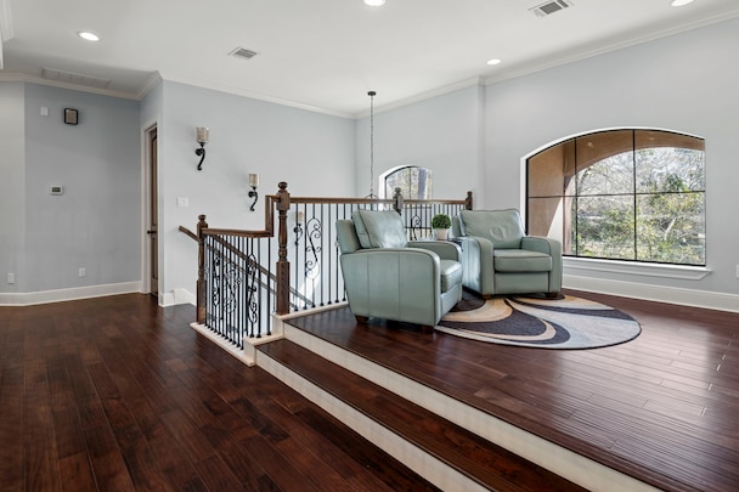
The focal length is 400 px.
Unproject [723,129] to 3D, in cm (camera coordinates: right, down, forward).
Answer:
(315, -104, 356)

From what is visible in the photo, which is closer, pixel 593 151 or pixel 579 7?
pixel 579 7

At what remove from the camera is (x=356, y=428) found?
6.66ft

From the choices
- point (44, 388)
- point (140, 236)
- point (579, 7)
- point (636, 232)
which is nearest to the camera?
point (44, 388)

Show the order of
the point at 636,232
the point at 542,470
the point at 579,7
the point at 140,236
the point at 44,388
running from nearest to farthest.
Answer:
the point at 542,470 → the point at 44,388 → the point at 579,7 → the point at 636,232 → the point at 140,236

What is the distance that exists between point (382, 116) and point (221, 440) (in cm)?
565

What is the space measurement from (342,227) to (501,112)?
3111 millimetres

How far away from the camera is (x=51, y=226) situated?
5.05 metres

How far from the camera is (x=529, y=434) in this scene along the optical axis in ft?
5.30

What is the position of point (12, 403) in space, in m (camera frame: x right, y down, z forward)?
(-2.07, 0.92, 2.30)

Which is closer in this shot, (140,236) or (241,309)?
(241,309)

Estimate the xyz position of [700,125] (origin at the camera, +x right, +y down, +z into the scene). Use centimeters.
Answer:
(304, -110, 367)

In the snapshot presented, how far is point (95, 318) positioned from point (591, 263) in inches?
215

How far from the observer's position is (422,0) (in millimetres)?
3310

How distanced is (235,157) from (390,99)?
2466 mm

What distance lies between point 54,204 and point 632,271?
6.88 meters

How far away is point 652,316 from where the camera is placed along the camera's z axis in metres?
3.37

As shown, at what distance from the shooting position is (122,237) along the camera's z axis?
217 inches

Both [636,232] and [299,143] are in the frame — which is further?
[299,143]

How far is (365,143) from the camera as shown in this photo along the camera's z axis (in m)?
6.94

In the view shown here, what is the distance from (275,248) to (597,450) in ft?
16.8

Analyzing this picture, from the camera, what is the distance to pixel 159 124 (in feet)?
16.1

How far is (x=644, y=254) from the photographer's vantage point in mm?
4474
